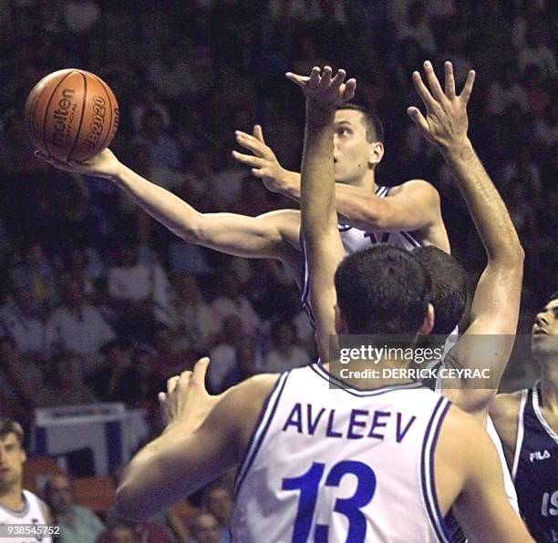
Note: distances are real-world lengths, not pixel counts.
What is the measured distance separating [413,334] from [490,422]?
9.95ft

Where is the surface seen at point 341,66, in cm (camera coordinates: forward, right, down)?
(2009, 56, -182)

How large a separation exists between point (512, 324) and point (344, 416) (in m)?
1.76

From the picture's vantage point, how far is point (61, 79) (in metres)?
8.93

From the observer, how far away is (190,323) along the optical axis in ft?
51.0

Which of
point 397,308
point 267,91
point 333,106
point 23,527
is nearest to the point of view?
point 397,308

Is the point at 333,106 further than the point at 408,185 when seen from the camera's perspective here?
No

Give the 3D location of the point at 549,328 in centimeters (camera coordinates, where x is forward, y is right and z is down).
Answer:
(881, 105, 22)

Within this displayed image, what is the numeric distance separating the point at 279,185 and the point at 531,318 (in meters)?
10.4

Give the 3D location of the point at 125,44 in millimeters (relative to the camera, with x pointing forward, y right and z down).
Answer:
(18709, -1273, -1885)

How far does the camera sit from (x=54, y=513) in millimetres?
12068

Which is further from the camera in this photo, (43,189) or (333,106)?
(43,189)

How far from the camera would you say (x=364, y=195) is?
8609 mm

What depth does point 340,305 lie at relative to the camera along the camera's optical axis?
5041 millimetres

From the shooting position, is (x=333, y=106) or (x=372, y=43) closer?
(x=333, y=106)

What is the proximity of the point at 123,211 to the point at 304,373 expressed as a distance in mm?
11210

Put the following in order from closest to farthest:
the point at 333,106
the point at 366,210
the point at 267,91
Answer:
the point at 333,106 → the point at 366,210 → the point at 267,91

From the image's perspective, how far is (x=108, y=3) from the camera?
1907cm

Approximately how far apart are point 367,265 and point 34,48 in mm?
12748

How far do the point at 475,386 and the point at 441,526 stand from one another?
1.77 meters

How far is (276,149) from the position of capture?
739 inches

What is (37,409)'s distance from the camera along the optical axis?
13553 mm

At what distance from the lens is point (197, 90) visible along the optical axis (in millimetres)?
18979
